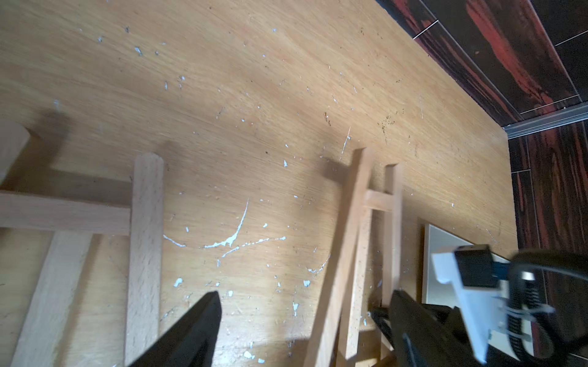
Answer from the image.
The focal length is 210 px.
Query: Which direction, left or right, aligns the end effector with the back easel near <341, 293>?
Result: right
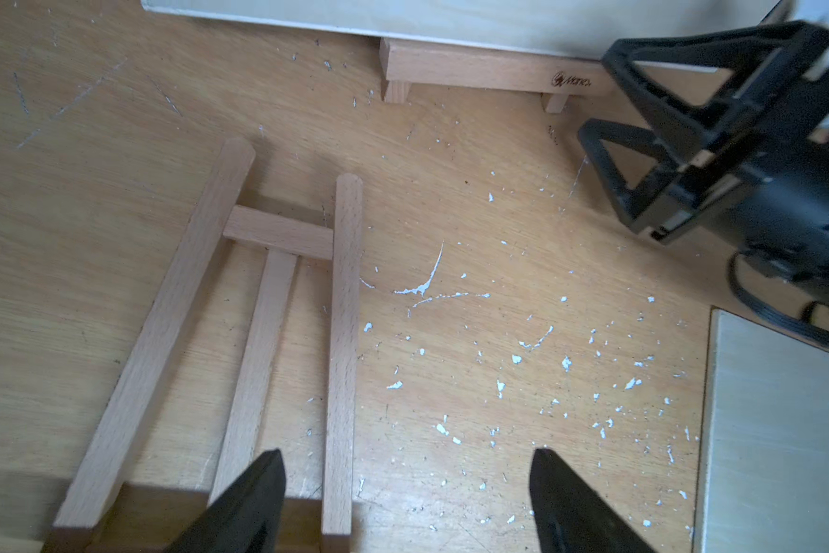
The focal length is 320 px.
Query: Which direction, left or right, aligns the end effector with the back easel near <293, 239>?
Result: left
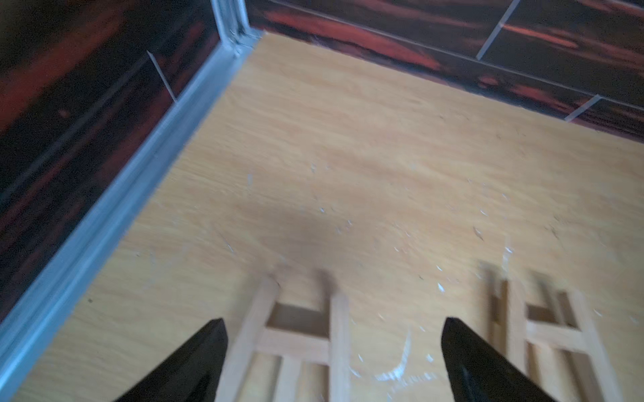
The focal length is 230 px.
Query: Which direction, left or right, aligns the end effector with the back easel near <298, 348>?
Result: left
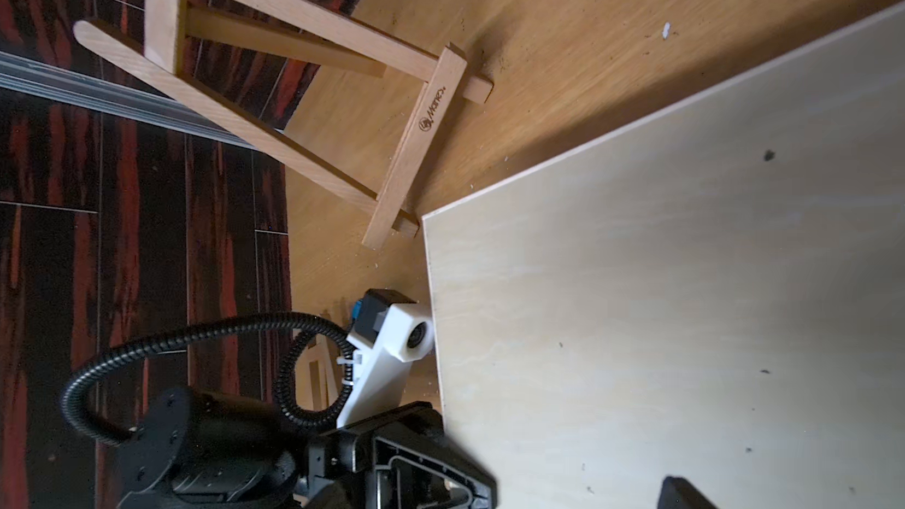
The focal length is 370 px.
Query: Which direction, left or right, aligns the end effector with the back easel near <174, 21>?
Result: left
